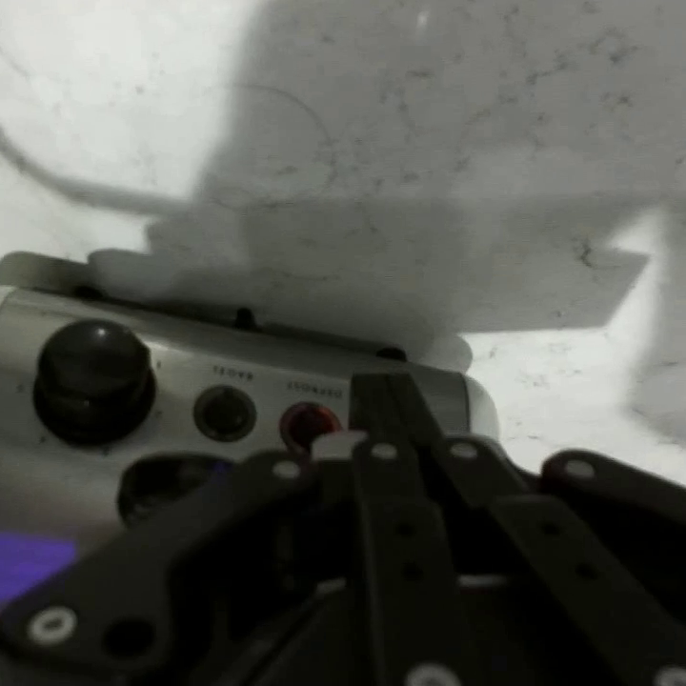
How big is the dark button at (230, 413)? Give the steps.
Actual size ≈ 1.6 cm
Edge pixels: (194, 413), (255, 413)
Size in pixels = 255 - 194 = 61 px
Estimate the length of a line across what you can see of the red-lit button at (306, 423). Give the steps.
Actual size ≈ 1.5 cm
Edge pixels: (284, 442), (327, 407)
Size in pixels = sqrt((327 - 284)^2 + (442 - 407)^2) = 55 px
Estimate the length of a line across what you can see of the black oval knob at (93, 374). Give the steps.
Actual size ≈ 3.1 cm
Edge pixels: (93, 320), (93, 443)
Size in pixels = 443 - 320 = 123 px
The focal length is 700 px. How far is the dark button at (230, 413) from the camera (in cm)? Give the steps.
Depth = focal length * actual size / size in pixels = 700 * 1.6 / 61 = 18.4 cm
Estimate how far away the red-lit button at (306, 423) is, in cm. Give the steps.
Depth = focal length * actual size / size in pixels = 700 * 1.5 / 55 = 19.1 cm
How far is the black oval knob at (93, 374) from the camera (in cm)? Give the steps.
Depth = focal length * actual size / size in pixels = 700 * 3.1 / 123 = 17.6 cm
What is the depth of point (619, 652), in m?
0.073
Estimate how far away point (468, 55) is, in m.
0.146
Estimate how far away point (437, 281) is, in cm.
20.4
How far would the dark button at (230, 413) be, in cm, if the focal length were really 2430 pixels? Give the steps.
Depth = focal length * actual size / size in pixels = 2430 * 1.6 / 61 = 63.7 cm
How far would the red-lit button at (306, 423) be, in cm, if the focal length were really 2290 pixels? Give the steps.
Depth = focal length * actual size / size in pixels = 2290 * 1.5 / 55 = 62.5 cm
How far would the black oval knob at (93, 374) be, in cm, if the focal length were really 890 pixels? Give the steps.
Depth = focal length * actual size / size in pixels = 890 * 3.1 / 123 = 22.4 cm
